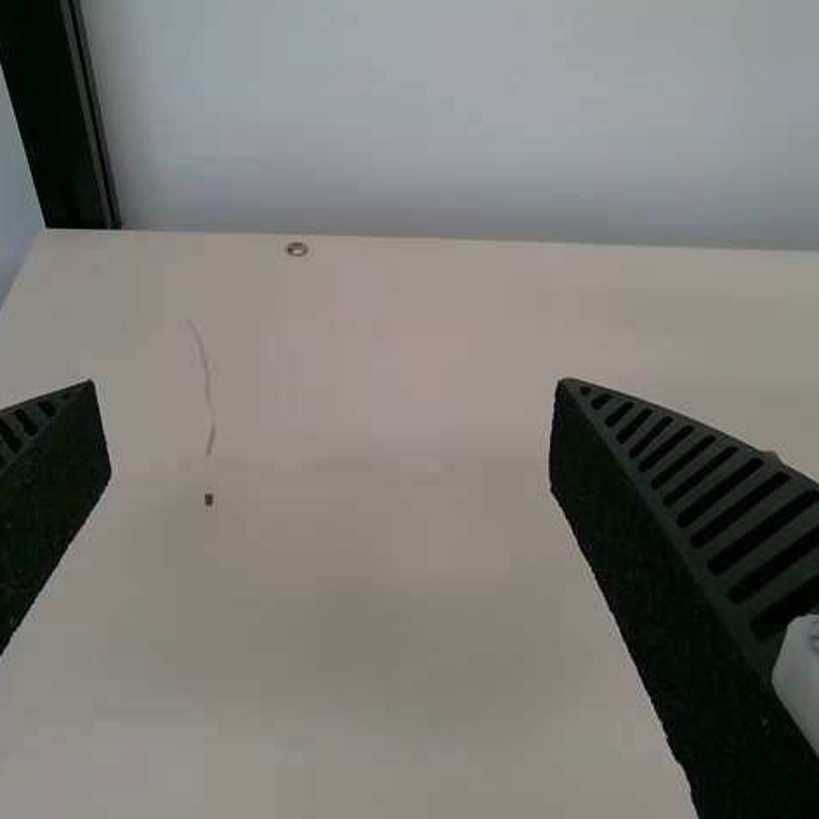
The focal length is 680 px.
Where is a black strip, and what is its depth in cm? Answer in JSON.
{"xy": [37, 25], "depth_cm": 36.8}
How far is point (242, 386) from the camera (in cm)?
36.0
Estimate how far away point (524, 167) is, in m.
0.50
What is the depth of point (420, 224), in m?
0.52
